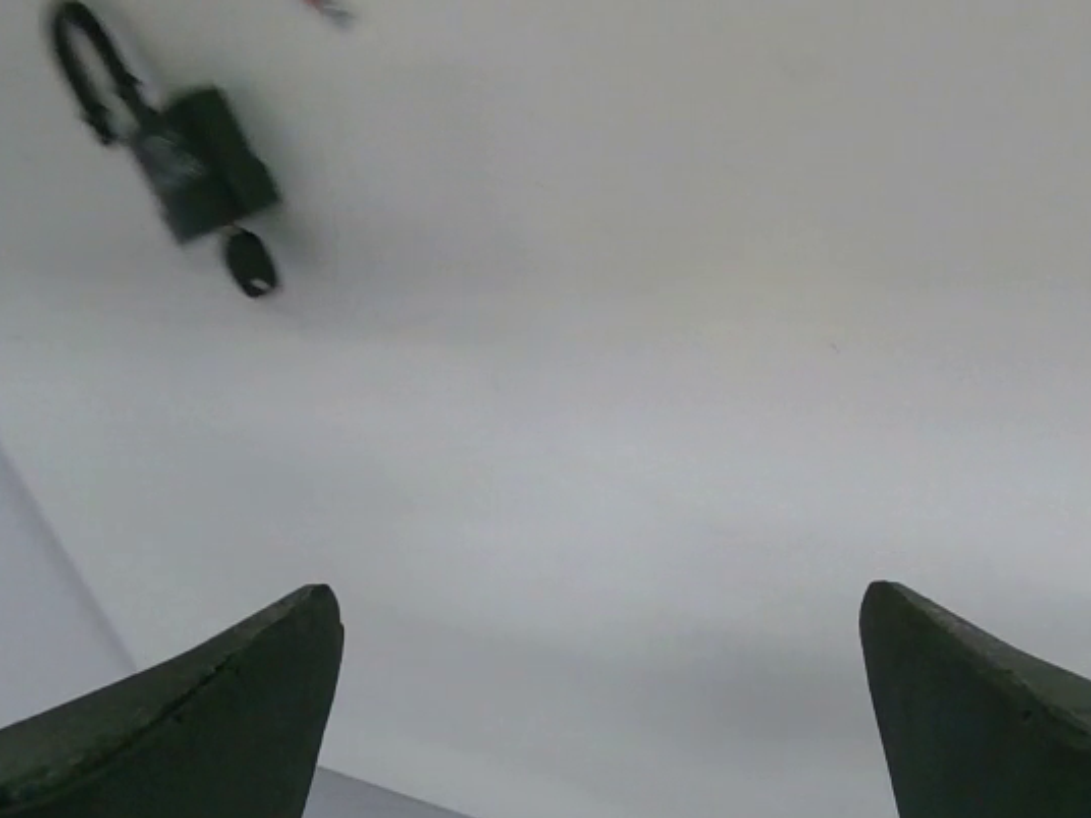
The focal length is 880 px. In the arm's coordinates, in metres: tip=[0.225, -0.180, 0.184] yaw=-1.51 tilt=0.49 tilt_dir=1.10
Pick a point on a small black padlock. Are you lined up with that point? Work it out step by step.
Small black padlock: pixel (210, 182)
Spot straight below the gripper: (837, 245)
Error right in the picture ≈ -0.234 m
Error up in the picture ≈ -0.001 m
Picture right, in the arm's axes = (cos(yaw), sin(yaw)) = (cos(-1.51), sin(-1.51)) = (0.061, -0.998)
Picture up, in the arm's axes = (-sin(yaw), cos(yaw)) = (0.998, 0.061)
Move = error right * picture right + error up * picture up = -0.234 * (0.061, -0.998) + (-0.001) * (0.998, 0.061) = (-0.015, 0.233) m
New position = tip + move = (0.225, -0.180) + (-0.015, 0.233) = (0.210, 0.053) m
Length of the move = sqrt((-0.015)^2 + 0.233^2) = 0.233 m
Lined up (within 0.02 m)? 0.233 >= 0.02, so no
